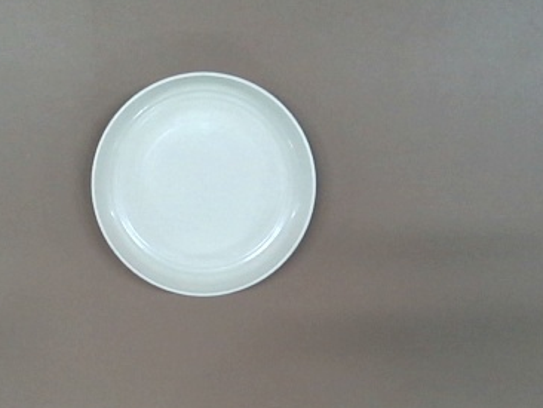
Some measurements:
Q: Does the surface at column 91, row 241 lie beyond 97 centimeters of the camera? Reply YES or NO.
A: NO
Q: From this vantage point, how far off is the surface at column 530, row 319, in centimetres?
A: 59.1 centimeters
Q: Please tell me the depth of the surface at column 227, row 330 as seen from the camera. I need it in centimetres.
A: 55.8 centimeters
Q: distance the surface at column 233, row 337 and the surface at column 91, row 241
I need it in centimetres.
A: 16.8 centimeters
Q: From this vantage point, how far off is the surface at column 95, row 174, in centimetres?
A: 49.7 centimeters
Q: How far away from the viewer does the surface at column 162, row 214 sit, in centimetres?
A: 52.6 centimeters
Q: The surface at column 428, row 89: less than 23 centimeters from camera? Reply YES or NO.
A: NO
